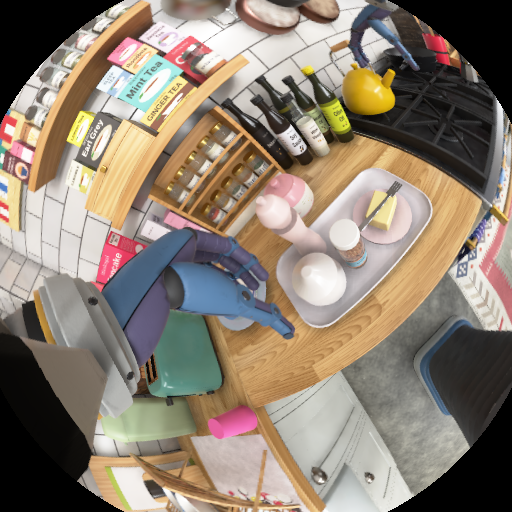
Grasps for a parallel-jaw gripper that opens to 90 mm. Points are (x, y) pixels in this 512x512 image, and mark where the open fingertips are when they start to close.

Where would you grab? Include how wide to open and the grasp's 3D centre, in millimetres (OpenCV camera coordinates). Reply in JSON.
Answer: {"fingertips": [[220, 411], [235, 438]], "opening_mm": 82, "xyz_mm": [-67, 395, 265]}

